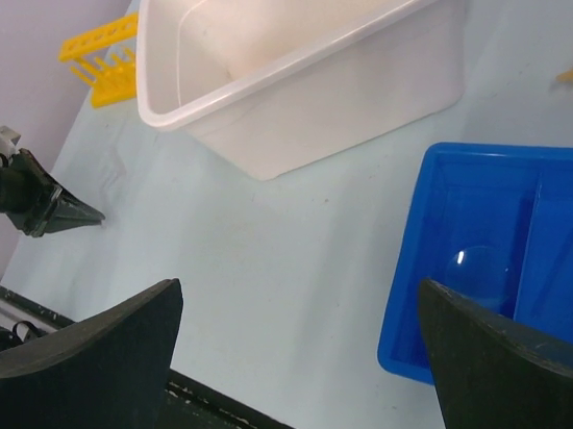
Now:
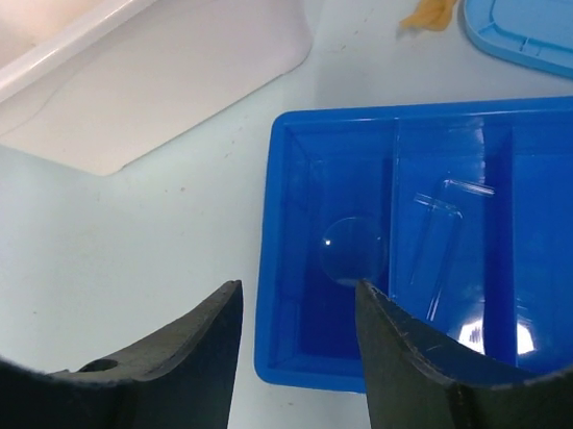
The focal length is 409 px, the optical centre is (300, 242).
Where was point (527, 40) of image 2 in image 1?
out of view
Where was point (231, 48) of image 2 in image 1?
[397, 86]
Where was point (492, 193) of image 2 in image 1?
out of view
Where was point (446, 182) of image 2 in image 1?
out of view
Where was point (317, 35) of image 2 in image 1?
[470, 82]
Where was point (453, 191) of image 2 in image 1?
out of view
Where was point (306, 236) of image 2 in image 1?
[435, 257]
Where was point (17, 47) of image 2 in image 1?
[217, 72]
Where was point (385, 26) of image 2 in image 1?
[540, 79]
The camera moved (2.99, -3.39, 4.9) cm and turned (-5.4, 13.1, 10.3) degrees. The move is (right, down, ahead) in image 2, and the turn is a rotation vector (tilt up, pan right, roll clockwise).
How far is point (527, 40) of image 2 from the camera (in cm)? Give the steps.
Same point in image 1: out of view, so can't triangulate
Estimated depth ≈ 34.3 cm
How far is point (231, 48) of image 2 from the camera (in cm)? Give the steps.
Same point in image 1: (397, 86)
Lens distortion: small
Without the rotation = (397, 86) rotated by (5.4, -13.1, -10.3) degrees = (271, 37)
Parallax in x = 271 - 231 = 40 px
Pixels from centre = 271 - 300 = -29 px
Depth = (focal length · move right - pixels from centre · move ahead) / parallax = (409 · 2.99 - (-29) · 4.9) / 40 = (1222.91 - (-142.1)) / 40 = 1365.01 / 40 = 34.1 cm
